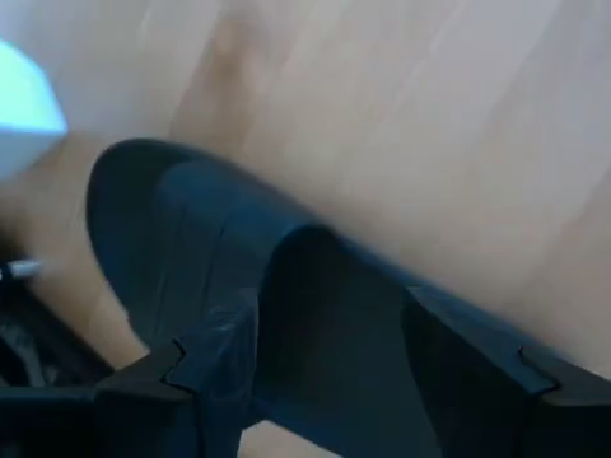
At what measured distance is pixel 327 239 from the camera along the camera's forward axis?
19.6 cm

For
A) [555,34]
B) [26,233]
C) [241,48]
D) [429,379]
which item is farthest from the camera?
[26,233]

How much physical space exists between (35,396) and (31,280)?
278 millimetres

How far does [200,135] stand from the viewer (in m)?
0.21

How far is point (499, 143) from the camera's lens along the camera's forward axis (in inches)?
6.88

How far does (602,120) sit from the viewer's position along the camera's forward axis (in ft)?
0.54

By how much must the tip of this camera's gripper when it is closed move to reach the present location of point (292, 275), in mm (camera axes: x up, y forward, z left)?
(-3, 92, 10)

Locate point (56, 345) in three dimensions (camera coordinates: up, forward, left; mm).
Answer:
(-73, 245, 155)

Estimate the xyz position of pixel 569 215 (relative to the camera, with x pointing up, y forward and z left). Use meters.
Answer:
(0.005, 0.170, -0.105)

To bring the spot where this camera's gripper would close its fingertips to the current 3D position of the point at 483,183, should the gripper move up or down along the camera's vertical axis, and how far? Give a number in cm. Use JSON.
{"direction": "up", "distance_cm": 3.9}

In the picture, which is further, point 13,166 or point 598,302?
point 13,166

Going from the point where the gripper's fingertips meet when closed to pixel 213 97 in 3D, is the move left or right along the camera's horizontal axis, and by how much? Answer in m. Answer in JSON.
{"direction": "left", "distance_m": 0.051}

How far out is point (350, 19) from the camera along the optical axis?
0.19 meters

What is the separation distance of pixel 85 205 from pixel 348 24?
17.6 cm

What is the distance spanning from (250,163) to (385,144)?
6.7cm

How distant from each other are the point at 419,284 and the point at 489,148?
0.07m

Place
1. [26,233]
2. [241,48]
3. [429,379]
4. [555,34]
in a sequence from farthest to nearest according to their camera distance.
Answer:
1. [26,233]
2. [241,48]
3. [555,34]
4. [429,379]

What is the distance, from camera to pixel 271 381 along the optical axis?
209 millimetres

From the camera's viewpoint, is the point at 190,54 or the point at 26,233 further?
the point at 26,233

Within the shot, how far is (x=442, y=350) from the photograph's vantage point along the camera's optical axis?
0.08 meters

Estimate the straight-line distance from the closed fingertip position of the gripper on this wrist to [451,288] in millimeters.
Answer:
98

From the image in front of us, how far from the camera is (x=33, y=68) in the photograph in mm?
241

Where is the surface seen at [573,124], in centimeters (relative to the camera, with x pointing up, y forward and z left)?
(4.1, 16.7, -10.5)

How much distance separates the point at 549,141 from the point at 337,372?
136 mm

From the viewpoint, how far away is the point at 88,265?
0.802 ft

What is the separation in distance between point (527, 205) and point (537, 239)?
0.01m

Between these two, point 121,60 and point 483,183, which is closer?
point 483,183
